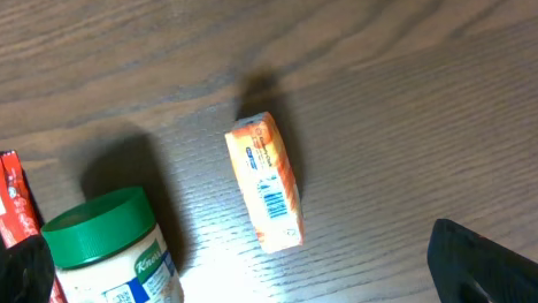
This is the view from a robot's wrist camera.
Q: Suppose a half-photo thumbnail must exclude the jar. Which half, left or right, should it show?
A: Right.
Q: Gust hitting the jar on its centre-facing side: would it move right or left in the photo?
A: Left.
